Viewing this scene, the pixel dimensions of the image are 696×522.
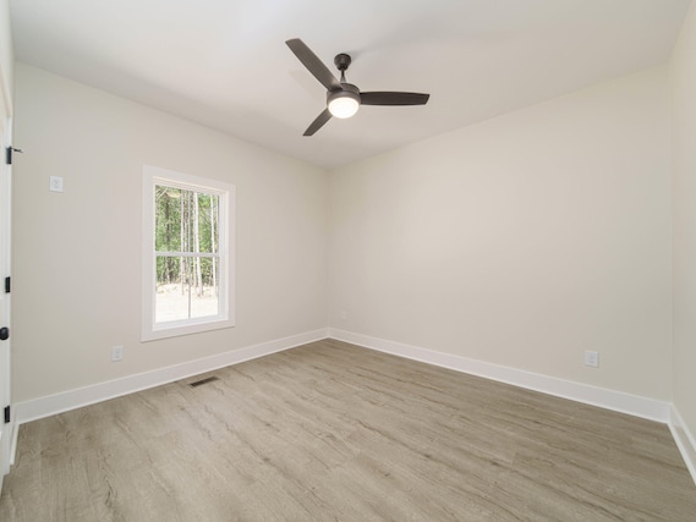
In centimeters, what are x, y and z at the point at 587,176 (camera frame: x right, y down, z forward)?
(205, -73, 268)

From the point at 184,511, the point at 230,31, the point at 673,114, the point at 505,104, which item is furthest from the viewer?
the point at 505,104

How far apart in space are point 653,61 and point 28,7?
14.0 feet

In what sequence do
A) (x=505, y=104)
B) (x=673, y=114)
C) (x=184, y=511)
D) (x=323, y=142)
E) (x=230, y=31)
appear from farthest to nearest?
(x=323, y=142), (x=505, y=104), (x=673, y=114), (x=230, y=31), (x=184, y=511)

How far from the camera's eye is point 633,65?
2402mm

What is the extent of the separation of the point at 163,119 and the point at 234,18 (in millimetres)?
1550

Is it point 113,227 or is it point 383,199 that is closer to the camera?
point 113,227

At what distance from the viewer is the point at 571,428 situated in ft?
7.40

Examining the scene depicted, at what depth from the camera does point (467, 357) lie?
10.9 feet

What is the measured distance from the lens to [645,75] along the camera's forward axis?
2.46 meters

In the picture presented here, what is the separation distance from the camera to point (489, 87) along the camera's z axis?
2.61 m

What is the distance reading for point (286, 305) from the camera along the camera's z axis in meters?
4.13

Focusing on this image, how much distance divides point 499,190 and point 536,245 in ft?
2.15

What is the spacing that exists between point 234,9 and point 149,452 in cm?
277

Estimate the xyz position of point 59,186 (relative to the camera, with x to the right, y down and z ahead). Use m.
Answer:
(-2.32, -0.60, 2.26)

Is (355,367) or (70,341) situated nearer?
(70,341)

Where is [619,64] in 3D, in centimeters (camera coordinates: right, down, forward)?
(206, -150, 238)

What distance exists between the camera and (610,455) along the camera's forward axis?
6.42ft

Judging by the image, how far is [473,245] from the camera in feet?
10.8

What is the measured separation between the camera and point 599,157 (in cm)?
263

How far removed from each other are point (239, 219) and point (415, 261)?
2226 mm

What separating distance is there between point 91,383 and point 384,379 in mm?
2641

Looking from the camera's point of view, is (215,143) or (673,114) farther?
(215,143)
